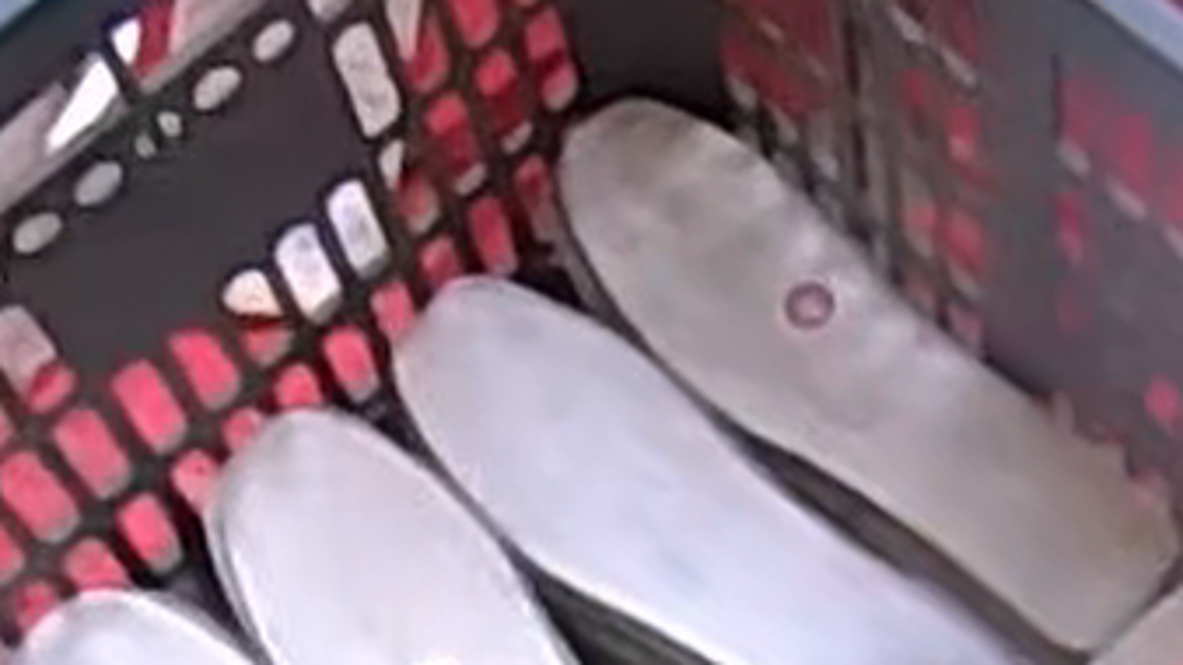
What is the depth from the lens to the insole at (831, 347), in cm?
85.2
